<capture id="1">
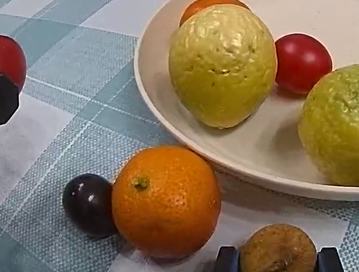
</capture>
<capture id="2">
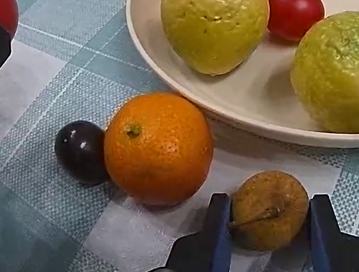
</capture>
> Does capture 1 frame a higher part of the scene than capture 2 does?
Yes
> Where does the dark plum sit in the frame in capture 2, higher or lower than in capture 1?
Higher
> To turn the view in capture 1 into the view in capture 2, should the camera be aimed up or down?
Down
